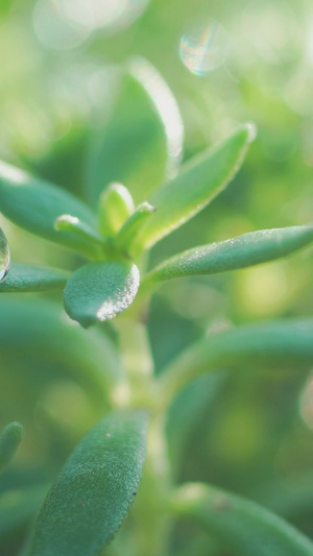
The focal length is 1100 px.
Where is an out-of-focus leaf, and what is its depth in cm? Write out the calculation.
Location: (137, 136)
Edges: (94, 204), (158, 73)
Span in the image = √((158 − 94)² + (204 − 73)²) = 146 px
True span ≈ 1.3 cm
Depth = focal length × true span ÷ span in the image = 1100 × 1.3 ÷ 146 = 9.8 cm
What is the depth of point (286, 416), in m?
0.108
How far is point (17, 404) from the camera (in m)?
0.109
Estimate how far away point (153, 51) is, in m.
0.135
